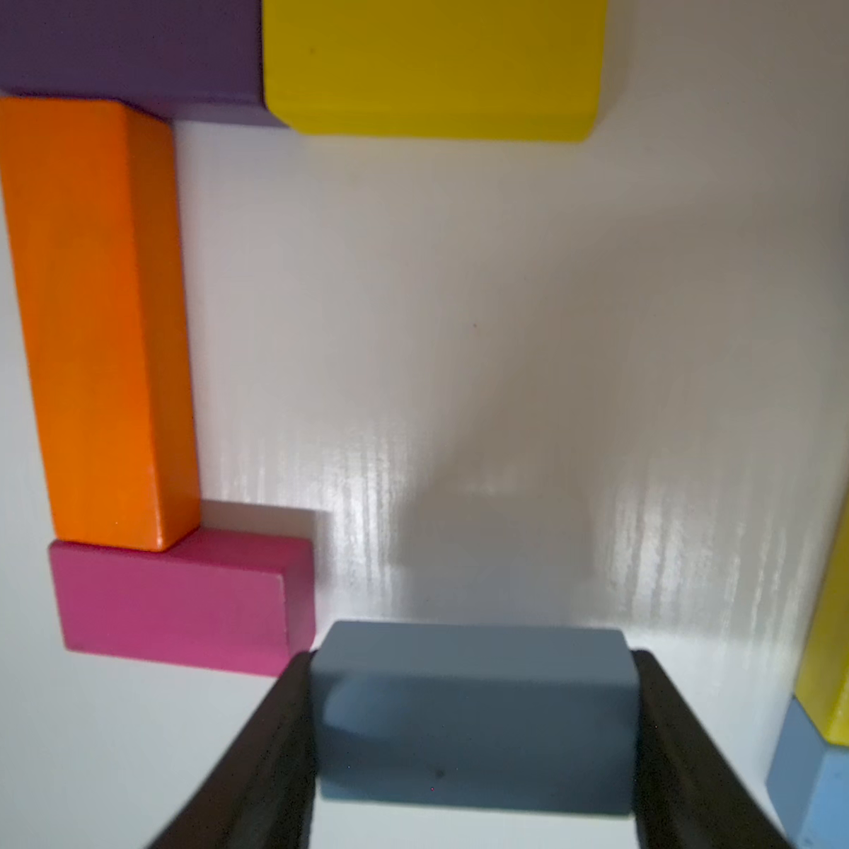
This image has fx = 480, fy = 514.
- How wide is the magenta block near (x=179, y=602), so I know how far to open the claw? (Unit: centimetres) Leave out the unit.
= 3.1
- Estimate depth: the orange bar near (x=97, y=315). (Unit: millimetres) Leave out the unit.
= 104
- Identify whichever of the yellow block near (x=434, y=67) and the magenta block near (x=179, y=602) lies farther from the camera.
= magenta block
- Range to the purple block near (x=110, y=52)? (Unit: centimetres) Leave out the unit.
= 9.4
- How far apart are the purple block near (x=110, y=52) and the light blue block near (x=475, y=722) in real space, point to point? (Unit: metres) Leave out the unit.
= 0.137
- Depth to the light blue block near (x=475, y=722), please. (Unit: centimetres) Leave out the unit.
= 8.1
